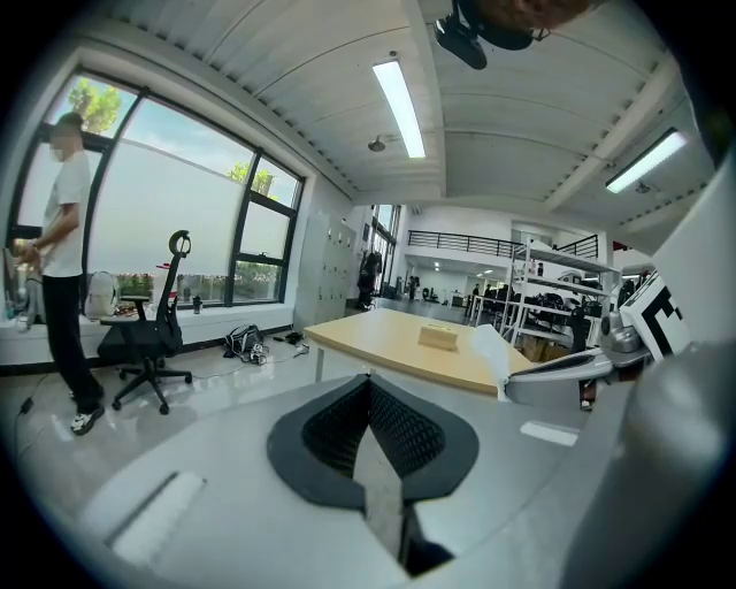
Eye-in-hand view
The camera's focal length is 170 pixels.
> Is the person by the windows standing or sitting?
Standing
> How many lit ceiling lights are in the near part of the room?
Two
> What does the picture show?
A fisheye view of a bright, white workspace with a gripper in front, a light wooden table, a black office chair, shelves, and a person near large windows.
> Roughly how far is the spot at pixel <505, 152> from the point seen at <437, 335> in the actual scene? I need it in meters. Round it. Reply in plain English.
Straight-line distance, the spot at pixel <505, 152> to the point seen at <437, 335>: 2.4 metres.
